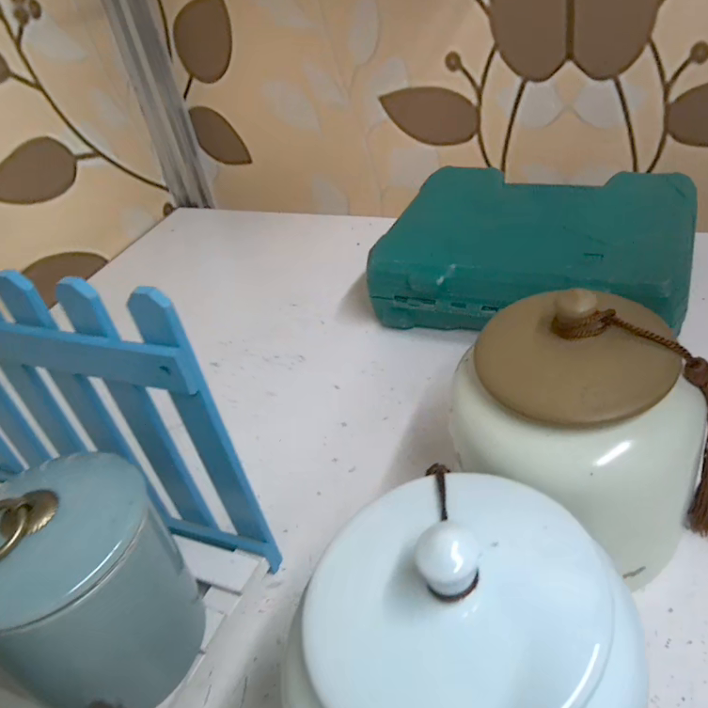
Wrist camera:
> Tell me the width of the gold lid in the real world.
a) 4.0 cm
b) 8.4 cm
b)
> From the camera's point of view, is the pale-blue jar or the teal case farther away?
a) the pale-blue jar
b) the teal case
b)
